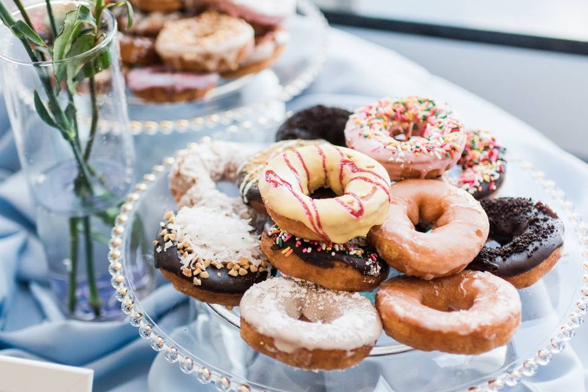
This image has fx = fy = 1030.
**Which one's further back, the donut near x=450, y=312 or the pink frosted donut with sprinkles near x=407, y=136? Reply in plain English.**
The pink frosted donut with sprinkles is deeper.

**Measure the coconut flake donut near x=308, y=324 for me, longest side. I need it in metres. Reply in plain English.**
I'd say 0.089 m.

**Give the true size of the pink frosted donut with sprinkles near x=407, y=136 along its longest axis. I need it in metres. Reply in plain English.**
0.085 m end to end.

